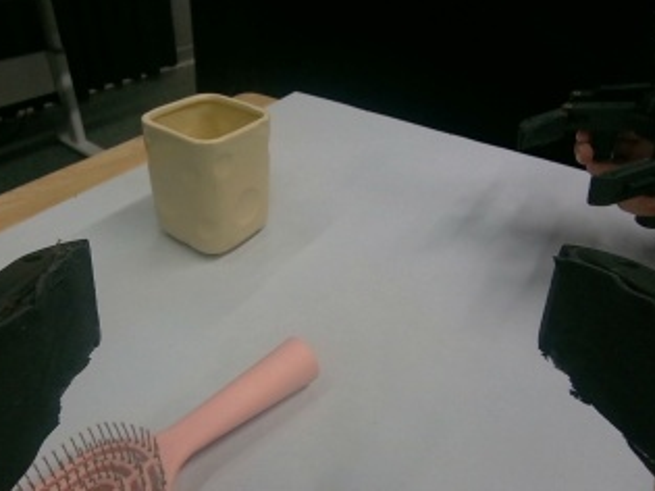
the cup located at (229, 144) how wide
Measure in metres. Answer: Around 0.095 metres, I'd say.
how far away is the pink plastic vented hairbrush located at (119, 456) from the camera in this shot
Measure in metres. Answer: Depth: 0.227 metres.
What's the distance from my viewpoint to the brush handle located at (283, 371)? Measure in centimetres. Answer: It's roughly 27.1 centimetres from the lens.
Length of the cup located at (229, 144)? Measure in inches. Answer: That's around 5.4 inches.
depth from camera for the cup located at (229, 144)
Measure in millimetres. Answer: Its depth is about 333 millimetres.
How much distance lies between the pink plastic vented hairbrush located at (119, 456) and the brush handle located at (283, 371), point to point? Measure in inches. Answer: About 3.9 inches.
